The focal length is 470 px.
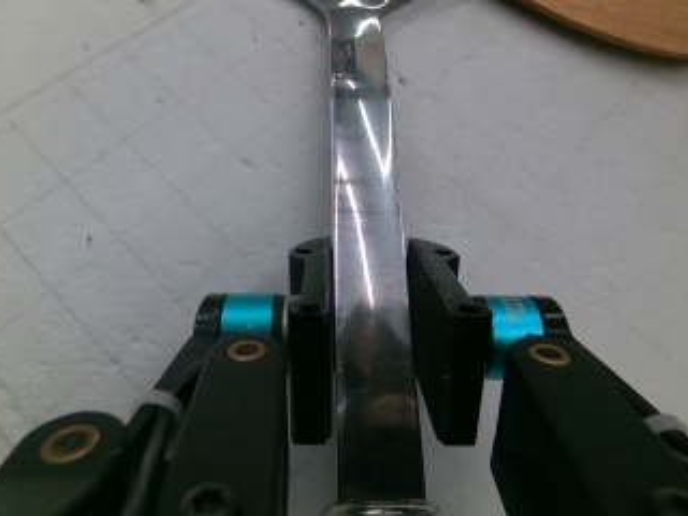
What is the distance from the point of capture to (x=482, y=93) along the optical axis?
15.3 cm

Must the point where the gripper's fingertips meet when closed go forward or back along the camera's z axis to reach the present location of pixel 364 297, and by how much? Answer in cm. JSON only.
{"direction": "back", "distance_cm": 1.9}

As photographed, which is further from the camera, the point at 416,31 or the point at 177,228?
the point at 416,31

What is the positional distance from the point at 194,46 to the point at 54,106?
0.046 metres

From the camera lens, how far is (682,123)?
0.522ft

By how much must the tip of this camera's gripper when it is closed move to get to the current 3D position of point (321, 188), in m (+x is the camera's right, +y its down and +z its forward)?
(-0.011, -0.027, 0.016)

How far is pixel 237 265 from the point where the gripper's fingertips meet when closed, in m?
0.033

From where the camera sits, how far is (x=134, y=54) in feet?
0.465

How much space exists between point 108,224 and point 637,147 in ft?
0.528

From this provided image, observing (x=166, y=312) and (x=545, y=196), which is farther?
(x=545, y=196)

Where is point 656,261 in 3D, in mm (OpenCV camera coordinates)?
(89, 1, 136)

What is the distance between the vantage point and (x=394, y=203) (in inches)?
4.40

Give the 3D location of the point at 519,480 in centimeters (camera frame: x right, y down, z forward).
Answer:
(2.3, 3.0, 6.3)

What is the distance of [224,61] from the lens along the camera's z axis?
0.145 meters

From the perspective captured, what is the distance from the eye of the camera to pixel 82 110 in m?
0.131

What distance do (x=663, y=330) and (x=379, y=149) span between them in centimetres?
9.0

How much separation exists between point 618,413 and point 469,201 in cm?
9.0

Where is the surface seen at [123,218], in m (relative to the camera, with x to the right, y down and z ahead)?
(-0.058, -0.010, 0.120)

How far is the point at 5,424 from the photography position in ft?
0.321

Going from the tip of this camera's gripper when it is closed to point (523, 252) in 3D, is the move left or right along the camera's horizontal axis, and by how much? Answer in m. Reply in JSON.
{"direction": "right", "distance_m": 0.045}

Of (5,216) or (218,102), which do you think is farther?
(218,102)

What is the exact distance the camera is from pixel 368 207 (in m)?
0.109

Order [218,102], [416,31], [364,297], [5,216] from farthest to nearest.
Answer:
[416,31], [218,102], [5,216], [364,297]

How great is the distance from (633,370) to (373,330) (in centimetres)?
7.8

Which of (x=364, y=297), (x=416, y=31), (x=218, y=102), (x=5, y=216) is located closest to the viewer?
(x=364, y=297)

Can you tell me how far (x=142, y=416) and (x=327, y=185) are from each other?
3.29 inches

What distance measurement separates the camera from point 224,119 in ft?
0.448
